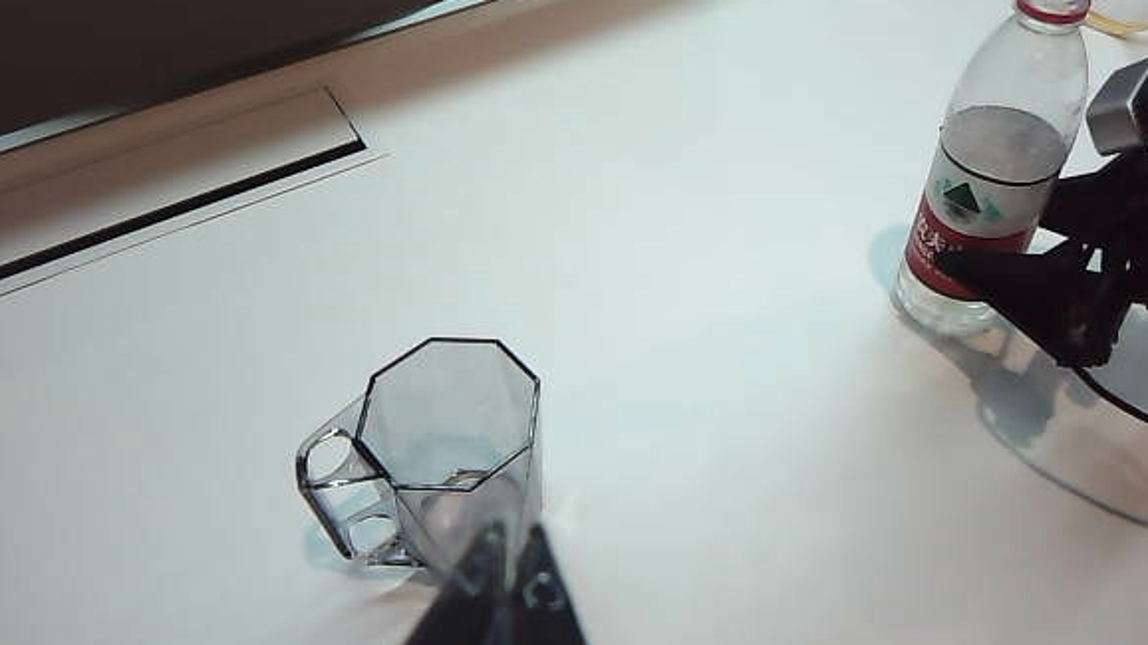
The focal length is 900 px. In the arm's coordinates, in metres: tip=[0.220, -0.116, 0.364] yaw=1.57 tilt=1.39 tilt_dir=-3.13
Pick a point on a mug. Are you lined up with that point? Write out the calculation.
Mug: at (447, 443)
Going straight down, the gripper lands: below the picture
Offset right in the picture ≈ -0.091 m
Offset up in the picture ≈ 0.233 m
Picture right, in the arm's axes = (cos(yaw), sin(yaw)) = (cos(1.57), sin(1.57)) = (0.001, 1.000)
Picture up, in the arm's axes = (-sin(yaw), cos(yaw)) = (-1.000, 0.001)
Move = offset right × picture right + offset up × picture up = -0.091 × (0.001, 1.000) + 0.233 × (-1.000, 0.001) = (-0.233, -0.091) m
Goal = tip + move = (0.220, -0.116) + (-0.233, -0.091) = (-0.013, -0.207) m
Distance to move = √((-0.233)² + (-0.091)²) = 0.250 m
Lined up (within 0.02 m)? 0.250 ≥ 0.02, so no
